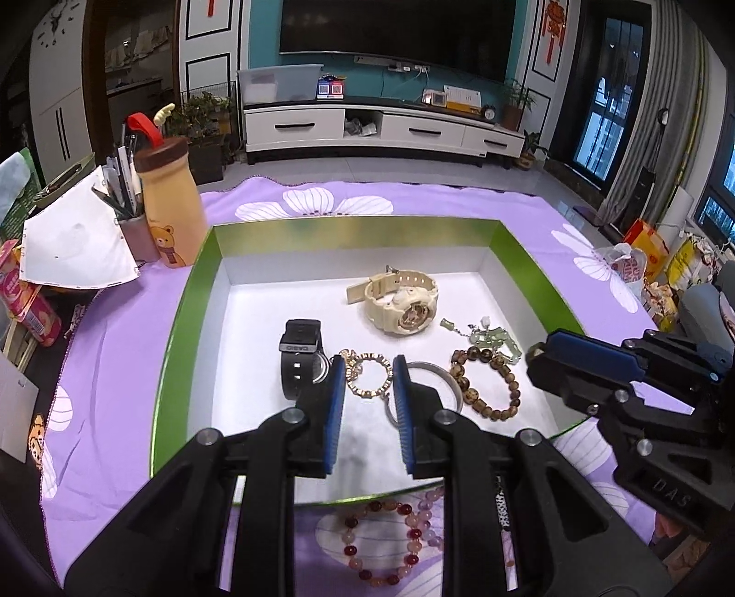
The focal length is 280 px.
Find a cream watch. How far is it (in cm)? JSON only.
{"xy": [412, 309], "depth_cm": 22.5}
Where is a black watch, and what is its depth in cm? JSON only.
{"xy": [304, 365], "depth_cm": 14.8}
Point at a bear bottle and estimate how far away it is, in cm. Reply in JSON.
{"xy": [174, 212], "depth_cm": 23.5}
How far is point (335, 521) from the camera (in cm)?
13.3
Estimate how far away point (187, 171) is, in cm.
23.4
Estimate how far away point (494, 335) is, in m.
0.243
